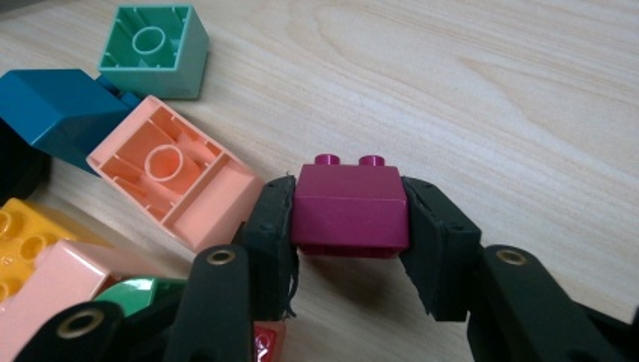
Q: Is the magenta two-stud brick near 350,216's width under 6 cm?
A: Yes.
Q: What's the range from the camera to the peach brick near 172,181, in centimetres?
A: The peach brick near 172,181 sits about 11 cm away.
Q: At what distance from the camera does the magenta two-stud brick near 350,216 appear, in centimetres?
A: Close to 8 cm.
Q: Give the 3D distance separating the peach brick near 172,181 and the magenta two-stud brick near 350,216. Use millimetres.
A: About 63 mm, straight-line.
